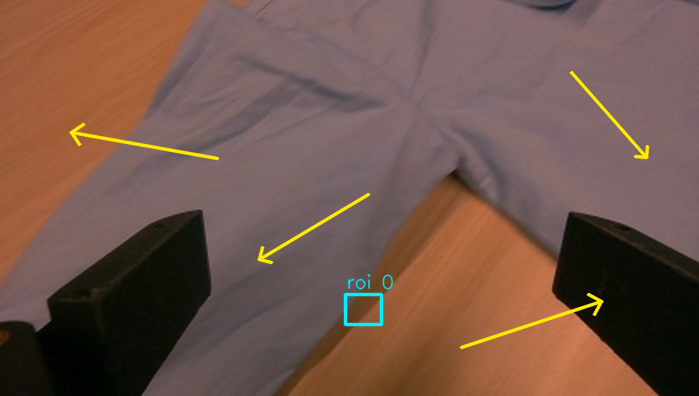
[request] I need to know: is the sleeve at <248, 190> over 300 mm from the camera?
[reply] Nope.
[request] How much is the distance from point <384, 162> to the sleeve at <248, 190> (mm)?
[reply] About 71 mm.
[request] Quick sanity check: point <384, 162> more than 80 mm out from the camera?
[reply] Yep.
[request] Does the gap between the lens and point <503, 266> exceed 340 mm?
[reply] Nope.
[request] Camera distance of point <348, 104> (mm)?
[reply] About 204 mm.
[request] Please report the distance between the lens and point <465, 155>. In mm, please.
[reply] About 183 mm.
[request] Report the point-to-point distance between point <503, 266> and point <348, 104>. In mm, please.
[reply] About 118 mm.
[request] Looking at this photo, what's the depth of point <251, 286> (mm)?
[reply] About 156 mm.
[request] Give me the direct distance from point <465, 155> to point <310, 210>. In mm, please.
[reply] About 83 mm.
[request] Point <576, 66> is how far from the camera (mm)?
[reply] About 209 mm.
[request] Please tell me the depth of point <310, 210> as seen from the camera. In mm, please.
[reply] About 173 mm.
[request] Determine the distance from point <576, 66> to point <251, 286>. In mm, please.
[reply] About 217 mm.
